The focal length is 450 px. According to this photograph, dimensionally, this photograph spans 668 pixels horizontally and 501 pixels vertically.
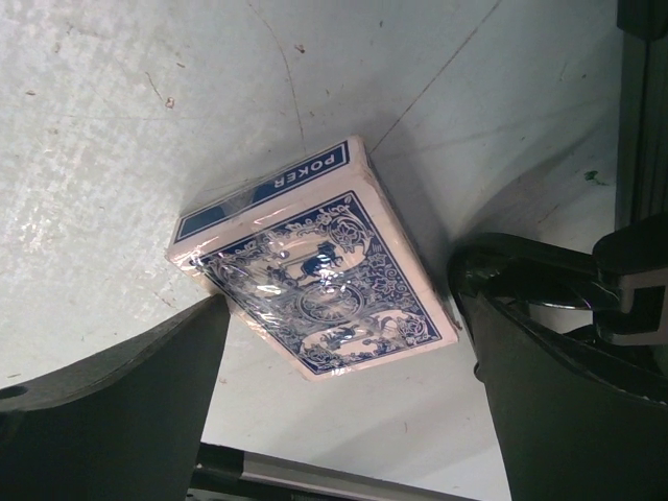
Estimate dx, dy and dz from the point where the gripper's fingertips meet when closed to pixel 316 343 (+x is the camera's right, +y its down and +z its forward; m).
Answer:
(-0.011, 0.018, 0.019)

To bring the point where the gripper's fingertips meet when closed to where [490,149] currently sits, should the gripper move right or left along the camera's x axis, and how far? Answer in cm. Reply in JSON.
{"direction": "right", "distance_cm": 4.2}

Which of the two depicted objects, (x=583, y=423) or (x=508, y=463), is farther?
(x=508, y=463)

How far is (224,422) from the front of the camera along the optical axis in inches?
10.08

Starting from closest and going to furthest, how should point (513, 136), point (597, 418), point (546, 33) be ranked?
point (597, 418)
point (546, 33)
point (513, 136)

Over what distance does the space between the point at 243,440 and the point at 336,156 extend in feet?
0.70

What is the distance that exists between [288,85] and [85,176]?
0.07 metres

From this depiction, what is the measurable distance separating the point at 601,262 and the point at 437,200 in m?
0.05

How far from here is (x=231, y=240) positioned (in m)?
0.13

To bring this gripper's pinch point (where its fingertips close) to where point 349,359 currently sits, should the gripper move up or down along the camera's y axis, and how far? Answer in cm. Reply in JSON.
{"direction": "down", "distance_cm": 2.6}

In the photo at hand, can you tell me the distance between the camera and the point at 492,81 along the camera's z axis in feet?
0.39

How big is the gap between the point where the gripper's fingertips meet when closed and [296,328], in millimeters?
24

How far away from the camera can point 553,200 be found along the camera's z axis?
148 millimetres

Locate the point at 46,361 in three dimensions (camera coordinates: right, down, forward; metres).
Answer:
(-0.127, 0.049, 0.203)

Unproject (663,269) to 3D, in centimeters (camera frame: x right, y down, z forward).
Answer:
(7.6, 0.4, 10.0)

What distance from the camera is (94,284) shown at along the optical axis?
0.553ft

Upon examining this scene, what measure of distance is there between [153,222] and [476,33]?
0.363 ft

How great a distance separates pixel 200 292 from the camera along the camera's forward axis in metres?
0.17

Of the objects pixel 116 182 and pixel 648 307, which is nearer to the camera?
pixel 648 307

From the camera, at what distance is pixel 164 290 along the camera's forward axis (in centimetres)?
17.2

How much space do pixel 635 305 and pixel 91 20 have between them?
15.1cm

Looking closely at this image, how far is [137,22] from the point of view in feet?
0.34

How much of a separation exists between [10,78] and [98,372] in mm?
80

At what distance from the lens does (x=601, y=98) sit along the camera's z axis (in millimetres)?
122

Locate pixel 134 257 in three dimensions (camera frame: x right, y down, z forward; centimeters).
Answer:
(-7.0, 0.2, 15.9)

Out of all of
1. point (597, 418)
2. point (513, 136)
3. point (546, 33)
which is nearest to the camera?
point (597, 418)
